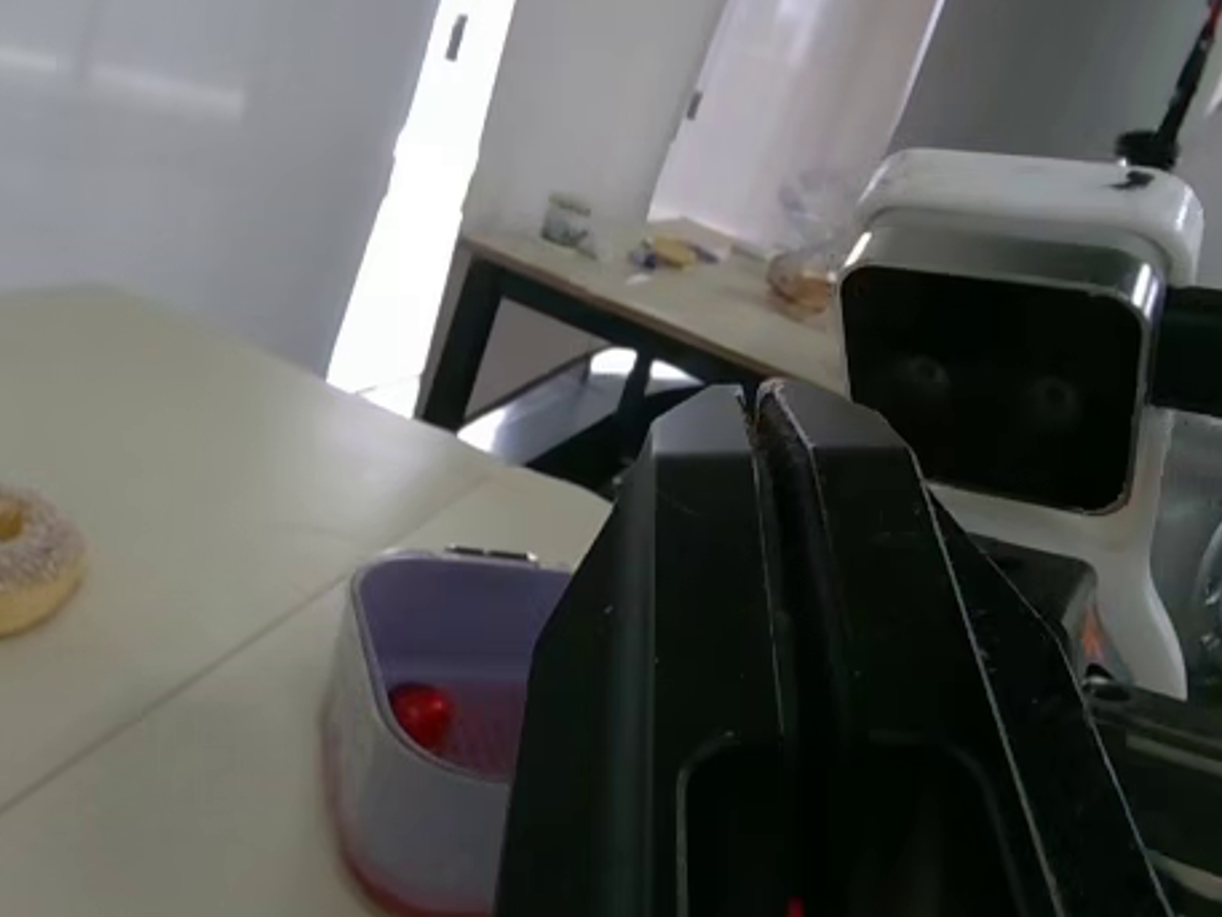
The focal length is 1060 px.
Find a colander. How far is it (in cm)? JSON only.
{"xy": [370, 701], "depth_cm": 36.1}
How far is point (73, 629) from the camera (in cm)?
45.2
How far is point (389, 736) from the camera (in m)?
0.349
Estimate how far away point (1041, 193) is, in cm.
14.4
